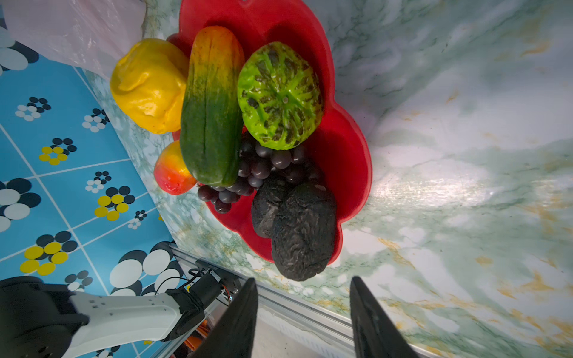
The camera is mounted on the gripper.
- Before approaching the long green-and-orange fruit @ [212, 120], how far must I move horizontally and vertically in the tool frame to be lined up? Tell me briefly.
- Shift 6.7 centimetres left and 5.5 centimetres up.
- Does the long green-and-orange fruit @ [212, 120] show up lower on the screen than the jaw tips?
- No.
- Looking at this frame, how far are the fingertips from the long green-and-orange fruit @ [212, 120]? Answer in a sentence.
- Distance from the claw tips to the long green-and-orange fruit @ [212, 120] is estimated at 12.5 centimetres.
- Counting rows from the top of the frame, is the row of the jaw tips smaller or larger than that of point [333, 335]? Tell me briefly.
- The row number is smaller for the jaw tips.
